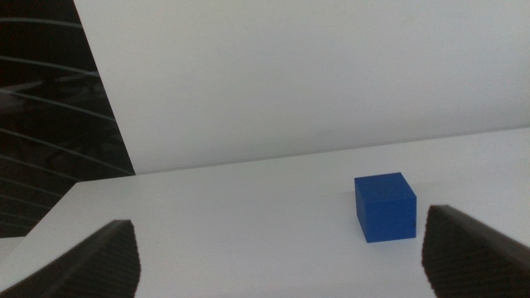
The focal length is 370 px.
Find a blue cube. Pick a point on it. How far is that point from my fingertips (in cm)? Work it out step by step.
Where the fingertips would meet: at (277, 246), depth ≈ 11.9 cm
Blue cube: at (385, 197), depth ≈ 37.1 cm
Forward = object depth - fingertip depth = 37.1 - 11.9 = 25.2 cm
Right of the fingertips ≈ 11.5 cm
Down from the fingertips ≈ 1.7 cm
Total distance = √(forward² + right² + down²) = √(25.2² + 11.5² + 1.7²) = 27.8 cm
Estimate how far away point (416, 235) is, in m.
0.388
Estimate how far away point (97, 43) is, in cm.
56.8
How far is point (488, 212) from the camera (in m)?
0.405
